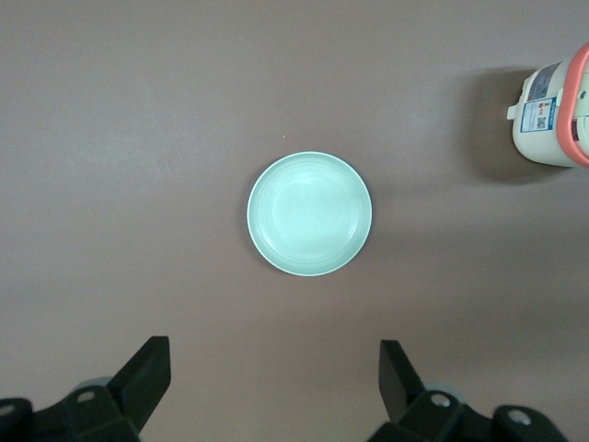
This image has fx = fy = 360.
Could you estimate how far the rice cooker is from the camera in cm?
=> Roughly 43.5 cm.
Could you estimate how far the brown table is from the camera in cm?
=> Roughly 52.2 cm.
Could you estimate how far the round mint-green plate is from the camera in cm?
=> Roughly 54.7 cm.
